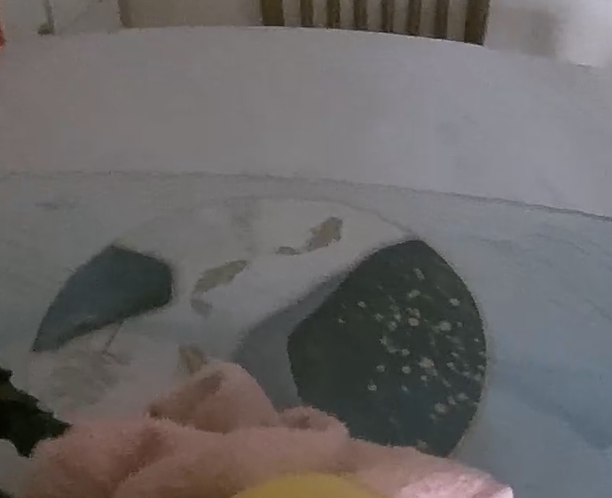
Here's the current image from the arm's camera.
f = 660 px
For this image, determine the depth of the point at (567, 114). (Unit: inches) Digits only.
22.0
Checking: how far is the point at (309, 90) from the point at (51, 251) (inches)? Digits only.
10.9
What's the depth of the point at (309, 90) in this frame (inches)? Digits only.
23.1
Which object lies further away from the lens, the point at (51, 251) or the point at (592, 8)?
point at (592, 8)
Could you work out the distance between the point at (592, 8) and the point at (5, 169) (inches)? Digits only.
47.7
